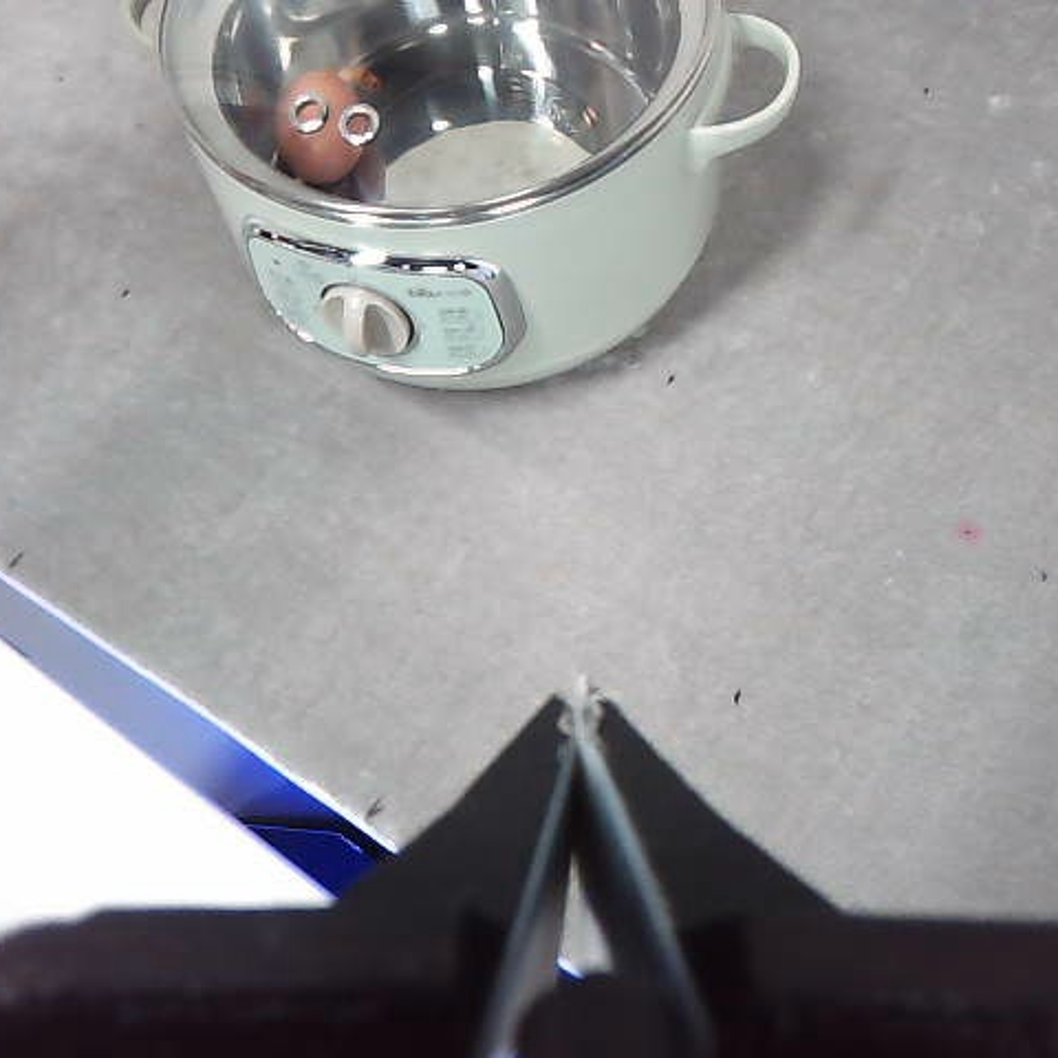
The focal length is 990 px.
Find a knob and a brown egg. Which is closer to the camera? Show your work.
Knob: pixel (373, 325), depth ~ 43.0 cm
Brown egg: pixel (322, 120), depth ~ 47.5 cm
Compare the depths: 43.0 < 47.5
Answer: knob
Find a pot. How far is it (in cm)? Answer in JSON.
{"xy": [523, 203], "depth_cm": 37.7}
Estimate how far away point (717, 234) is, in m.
0.530
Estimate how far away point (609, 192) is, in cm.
39.0
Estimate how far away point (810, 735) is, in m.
0.421
